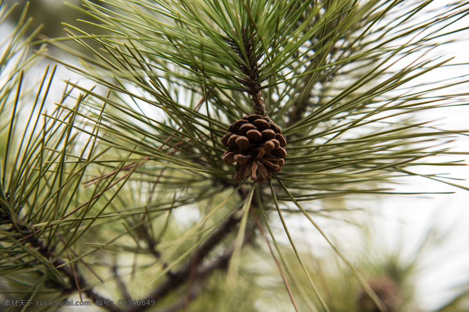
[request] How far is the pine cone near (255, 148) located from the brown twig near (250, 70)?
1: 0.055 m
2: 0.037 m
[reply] 1
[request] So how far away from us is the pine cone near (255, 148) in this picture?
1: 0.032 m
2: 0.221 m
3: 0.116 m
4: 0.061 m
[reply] 2
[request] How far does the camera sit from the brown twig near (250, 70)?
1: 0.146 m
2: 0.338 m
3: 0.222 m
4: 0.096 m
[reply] 3
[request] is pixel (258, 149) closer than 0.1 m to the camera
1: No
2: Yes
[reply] 1
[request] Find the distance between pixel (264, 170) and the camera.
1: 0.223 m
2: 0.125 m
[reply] 1
